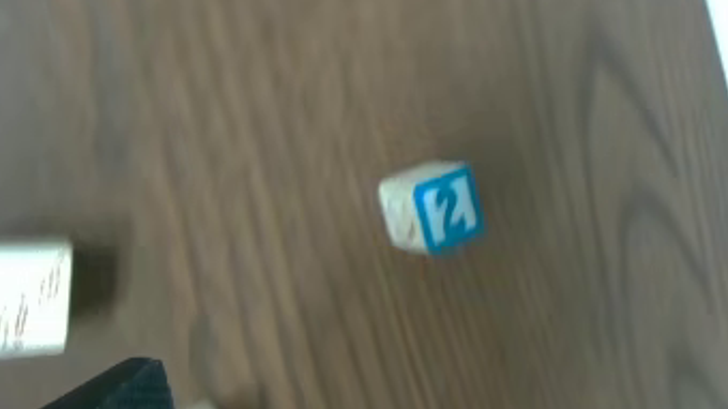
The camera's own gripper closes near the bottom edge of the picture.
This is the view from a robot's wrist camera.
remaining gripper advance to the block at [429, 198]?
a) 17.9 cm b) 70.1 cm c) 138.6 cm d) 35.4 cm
a
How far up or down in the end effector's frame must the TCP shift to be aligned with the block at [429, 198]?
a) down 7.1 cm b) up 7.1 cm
a
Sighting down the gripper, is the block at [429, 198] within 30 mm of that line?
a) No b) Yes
a
